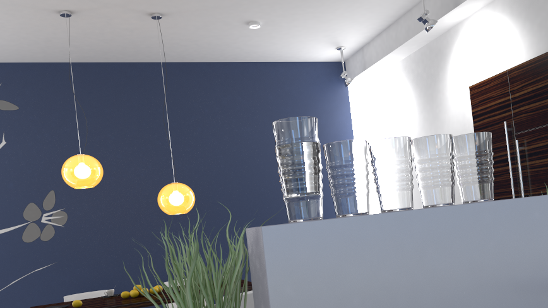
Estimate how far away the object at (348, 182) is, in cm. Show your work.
Endpoints: (344, 140), (352, 215)
True size ≈ 12.2 cm
Size in pixels = √((352 − 344)² + (215 − 140)²) = 75 px
Focal length ≈ 560 px
Distance from the camera = focal length × true size ÷ size in pixels = 560 × 12.2 ÷ 75 = 91.1 cm
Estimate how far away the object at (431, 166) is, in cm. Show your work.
Endpoints: (431, 135), (438, 206)
True size ≈ 12.3 cm
Size in pixels = √((438 − 431)² + (206 − 135)²) = 71 px
Distance from the camera = focal length × true size ÷ size in pixels = 560 × 12.3 ÷ 71 = 97.0 cm
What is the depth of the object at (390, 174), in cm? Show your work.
Endpoints: (389, 137), (398, 210)
True size ≈ 12.3 cm
Size in pixels = √((398 − 389)² + (210 − 137)²) = 74 px
Distance from the camera = focal length × true size ÷ size in pixels = 560 × 12.3 ÷ 74 = 93.1 cm
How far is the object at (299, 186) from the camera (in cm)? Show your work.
Endpoints: (298, 141), (304, 220)
True size ≈ 12.3 cm
Size in pixels = √((304 − 298)² + (220 − 141)²) = 79 px
Distance from the camera = focal length × true size ÷ size in pixels = 560 × 12.3 ÷ 79 = 87.2 cm
